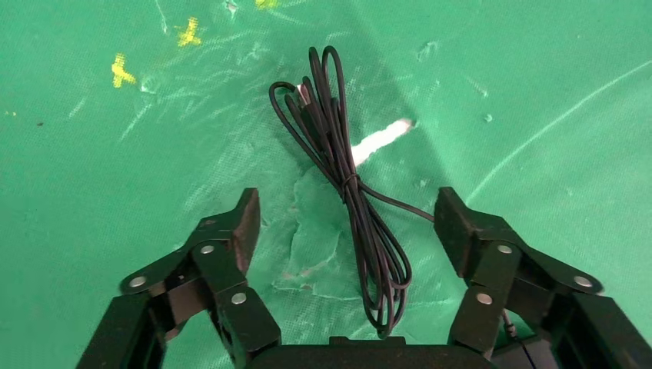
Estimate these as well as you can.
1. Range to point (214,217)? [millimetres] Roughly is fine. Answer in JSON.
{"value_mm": 126}
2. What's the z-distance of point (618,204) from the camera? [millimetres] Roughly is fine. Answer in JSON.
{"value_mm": 171}
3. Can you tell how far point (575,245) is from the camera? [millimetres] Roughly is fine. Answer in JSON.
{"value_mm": 170}
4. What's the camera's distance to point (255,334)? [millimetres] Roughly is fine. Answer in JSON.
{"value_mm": 76}
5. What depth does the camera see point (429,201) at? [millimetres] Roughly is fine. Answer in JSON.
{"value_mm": 166}
